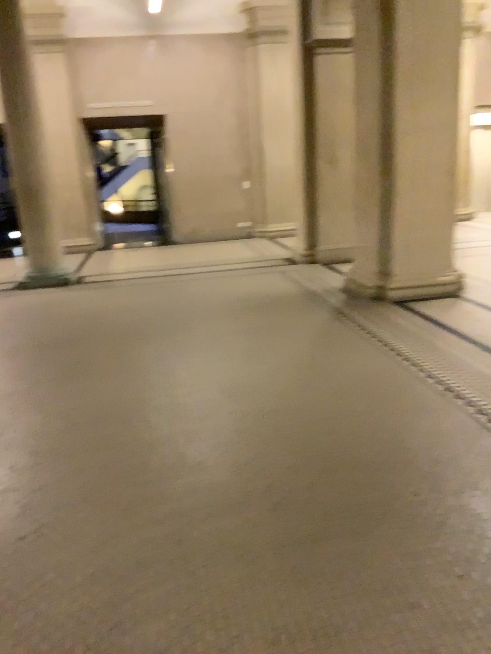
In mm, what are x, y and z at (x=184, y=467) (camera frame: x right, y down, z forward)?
(-318, 780, 2885)

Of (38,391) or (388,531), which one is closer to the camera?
(388,531)

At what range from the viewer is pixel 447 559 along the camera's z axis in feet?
6.97

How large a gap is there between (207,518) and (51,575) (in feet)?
2.21

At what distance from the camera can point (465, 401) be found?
11.4ft

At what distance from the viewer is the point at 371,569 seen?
208 centimetres

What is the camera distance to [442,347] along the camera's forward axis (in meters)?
4.45

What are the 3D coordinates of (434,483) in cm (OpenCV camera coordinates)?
(91, 78, 262)

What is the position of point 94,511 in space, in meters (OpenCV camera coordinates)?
(-0.70, 0.89, 2.54)

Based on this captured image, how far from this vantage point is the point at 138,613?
76.6 inches

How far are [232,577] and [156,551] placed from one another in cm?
36

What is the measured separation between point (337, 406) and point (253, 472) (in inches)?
36.8

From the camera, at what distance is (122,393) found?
154 inches

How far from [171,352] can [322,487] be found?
7.81 feet

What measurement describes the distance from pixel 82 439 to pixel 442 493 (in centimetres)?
201

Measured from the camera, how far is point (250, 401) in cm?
368

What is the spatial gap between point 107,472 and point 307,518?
1.09m

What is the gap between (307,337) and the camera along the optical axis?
492 centimetres

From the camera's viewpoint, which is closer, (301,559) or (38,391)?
(301,559)

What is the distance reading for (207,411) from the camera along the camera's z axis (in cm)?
356
